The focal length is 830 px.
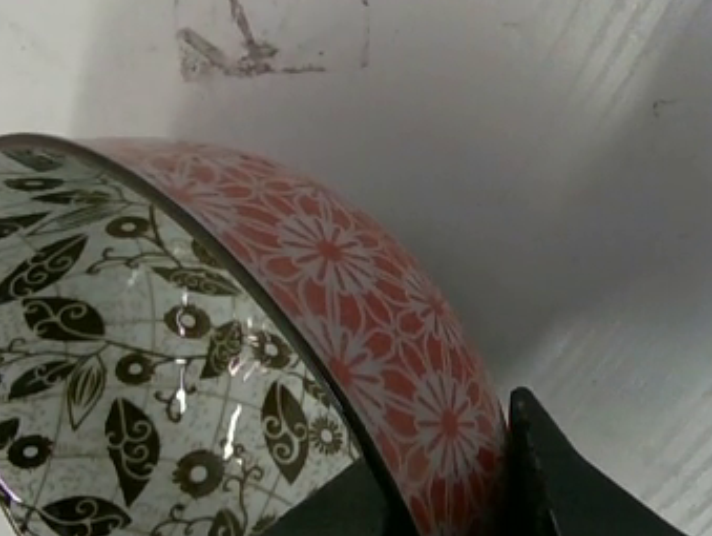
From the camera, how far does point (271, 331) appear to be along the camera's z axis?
170mm

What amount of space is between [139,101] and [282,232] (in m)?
0.09

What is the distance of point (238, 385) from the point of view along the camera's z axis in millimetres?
174

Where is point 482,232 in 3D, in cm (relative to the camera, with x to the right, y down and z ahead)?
(2.4, -0.7, 15.4)

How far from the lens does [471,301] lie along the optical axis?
0.16 metres

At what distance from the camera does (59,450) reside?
170 millimetres

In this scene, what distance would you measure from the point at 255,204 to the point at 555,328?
7.2 centimetres

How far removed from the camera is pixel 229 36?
6.47 inches

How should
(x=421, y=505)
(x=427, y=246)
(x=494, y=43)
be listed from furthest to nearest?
1. (x=427, y=246)
2. (x=494, y=43)
3. (x=421, y=505)

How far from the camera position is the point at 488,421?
11.0cm

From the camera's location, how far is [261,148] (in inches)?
6.76

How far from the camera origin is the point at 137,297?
0.17 meters

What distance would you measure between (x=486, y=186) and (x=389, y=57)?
0.03 m

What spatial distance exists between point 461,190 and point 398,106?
0.062 feet

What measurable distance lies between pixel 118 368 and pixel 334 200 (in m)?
0.08

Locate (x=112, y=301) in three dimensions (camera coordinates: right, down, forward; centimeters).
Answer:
(-4.7, 0.7, 16.9)

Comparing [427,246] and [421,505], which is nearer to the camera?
[421,505]

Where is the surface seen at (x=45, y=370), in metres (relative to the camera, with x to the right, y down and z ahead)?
(-0.059, 0.020, 0.169)

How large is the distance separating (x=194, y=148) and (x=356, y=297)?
3.4 centimetres

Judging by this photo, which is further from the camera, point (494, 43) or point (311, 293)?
point (494, 43)

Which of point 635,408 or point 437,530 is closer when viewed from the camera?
point 437,530

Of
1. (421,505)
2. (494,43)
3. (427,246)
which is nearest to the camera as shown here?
(421,505)

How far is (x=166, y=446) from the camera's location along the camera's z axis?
0.17m
